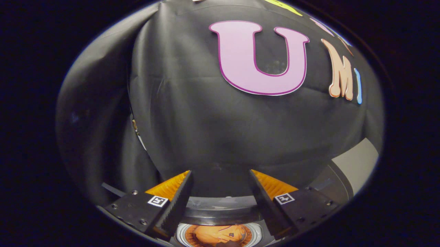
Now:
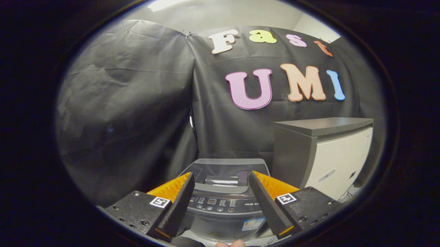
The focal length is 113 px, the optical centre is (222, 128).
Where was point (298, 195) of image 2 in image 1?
on the gripper
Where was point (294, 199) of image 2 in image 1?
on the gripper
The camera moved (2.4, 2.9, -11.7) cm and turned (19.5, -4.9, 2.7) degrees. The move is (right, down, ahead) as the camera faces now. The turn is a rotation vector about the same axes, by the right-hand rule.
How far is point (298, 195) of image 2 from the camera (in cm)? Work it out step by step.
Same point in image 1: it moves with the camera, so can't triangulate
Depth ≈ 5.7 cm
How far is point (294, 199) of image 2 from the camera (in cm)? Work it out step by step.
Same point in image 1: it moves with the camera, so can't triangulate
Depth ≈ 5.3 cm
